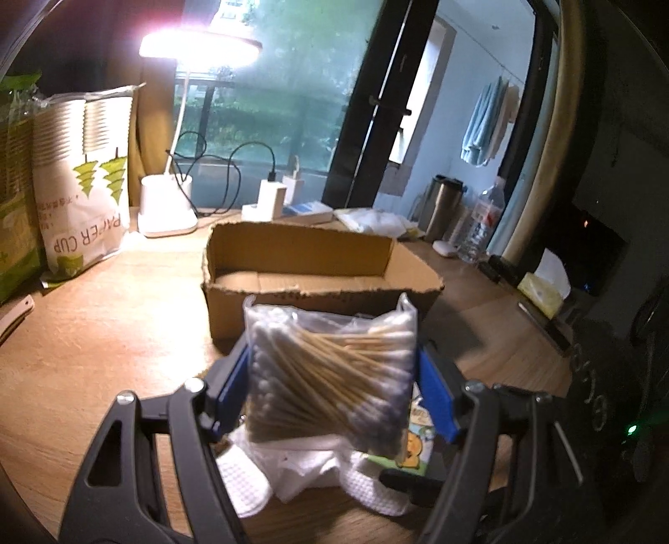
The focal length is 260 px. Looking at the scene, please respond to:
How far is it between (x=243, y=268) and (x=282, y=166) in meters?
0.38

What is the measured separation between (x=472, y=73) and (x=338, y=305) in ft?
9.39

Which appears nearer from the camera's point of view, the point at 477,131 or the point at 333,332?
the point at 333,332

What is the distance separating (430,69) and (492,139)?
103.5 centimetres

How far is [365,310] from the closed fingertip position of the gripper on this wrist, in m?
0.12

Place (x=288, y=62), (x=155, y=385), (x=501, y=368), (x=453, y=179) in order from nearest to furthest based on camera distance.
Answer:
(x=155, y=385) → (x=501, y=368) → (x=288, y=62) → (x=453, y=179)

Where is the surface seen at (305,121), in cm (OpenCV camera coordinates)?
(-6.4, -36.0, 54.3)

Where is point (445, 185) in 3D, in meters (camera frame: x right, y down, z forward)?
(0.263, -0.197, 0.531)

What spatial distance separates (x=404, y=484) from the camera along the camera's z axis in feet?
0.34

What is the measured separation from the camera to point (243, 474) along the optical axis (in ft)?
0.37

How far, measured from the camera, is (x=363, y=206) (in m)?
0.70

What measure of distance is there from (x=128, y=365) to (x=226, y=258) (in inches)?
6.93

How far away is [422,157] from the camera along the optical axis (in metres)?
2.19

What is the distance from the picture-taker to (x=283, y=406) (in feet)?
0.28

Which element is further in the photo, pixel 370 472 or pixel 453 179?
pixel 453 179

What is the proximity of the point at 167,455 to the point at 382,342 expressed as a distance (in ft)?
0.55

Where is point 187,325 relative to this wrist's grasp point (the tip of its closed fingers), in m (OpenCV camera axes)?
(-0.141, 0.020, 0.088)

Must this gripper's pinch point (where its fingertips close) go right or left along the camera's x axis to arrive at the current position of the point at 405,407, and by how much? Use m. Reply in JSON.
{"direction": "right", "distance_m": 0.030}

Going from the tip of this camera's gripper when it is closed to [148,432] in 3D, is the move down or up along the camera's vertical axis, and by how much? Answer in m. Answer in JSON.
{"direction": "down", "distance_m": 0.020}

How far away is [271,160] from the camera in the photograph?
0.57 metres

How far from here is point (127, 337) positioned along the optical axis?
177 millimetres

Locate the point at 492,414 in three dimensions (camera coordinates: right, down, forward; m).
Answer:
(0.048, 0.043, 0.057)

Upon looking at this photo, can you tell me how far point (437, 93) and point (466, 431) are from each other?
2.60 metres

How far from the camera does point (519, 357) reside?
30.5 centimetres

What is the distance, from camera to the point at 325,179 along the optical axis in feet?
2.19

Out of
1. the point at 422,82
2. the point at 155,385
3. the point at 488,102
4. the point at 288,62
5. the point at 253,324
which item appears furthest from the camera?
the point at 422,82
